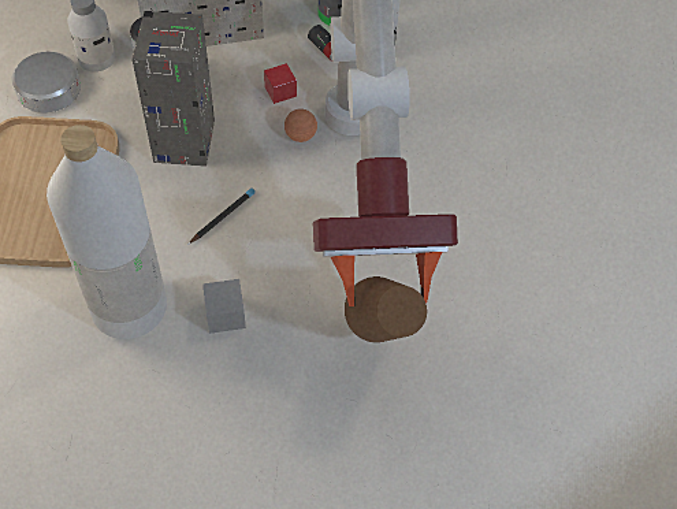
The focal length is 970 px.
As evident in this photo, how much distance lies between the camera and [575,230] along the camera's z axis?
119.6cm

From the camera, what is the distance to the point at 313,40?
1328 millimetres

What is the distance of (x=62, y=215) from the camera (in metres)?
0.90

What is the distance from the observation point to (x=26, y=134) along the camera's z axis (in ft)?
4.08

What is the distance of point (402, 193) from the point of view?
984 mm

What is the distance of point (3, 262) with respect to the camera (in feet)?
3.74

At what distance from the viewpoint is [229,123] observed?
1267 millimetres

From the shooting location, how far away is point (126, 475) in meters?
1.02

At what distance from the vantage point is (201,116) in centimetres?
115.9
